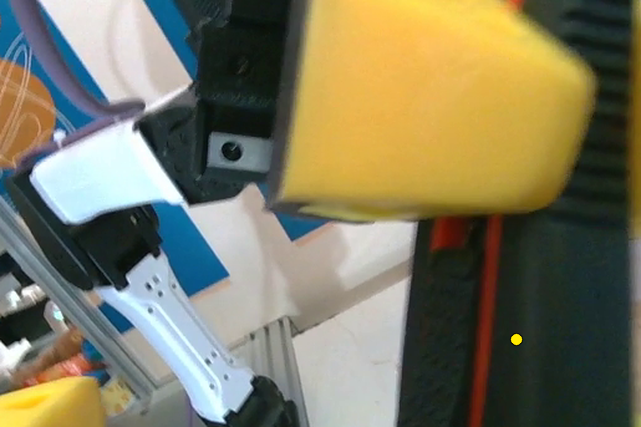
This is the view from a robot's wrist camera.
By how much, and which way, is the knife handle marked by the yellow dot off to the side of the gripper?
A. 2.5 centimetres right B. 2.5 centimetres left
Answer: A. 2.5 centimetres right
